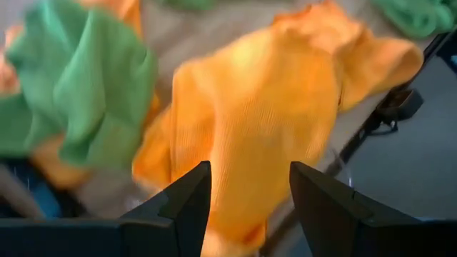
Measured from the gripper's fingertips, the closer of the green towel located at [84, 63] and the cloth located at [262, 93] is the cloth.
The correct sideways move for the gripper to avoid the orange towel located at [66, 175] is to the right.
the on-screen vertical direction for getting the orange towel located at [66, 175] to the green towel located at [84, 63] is up
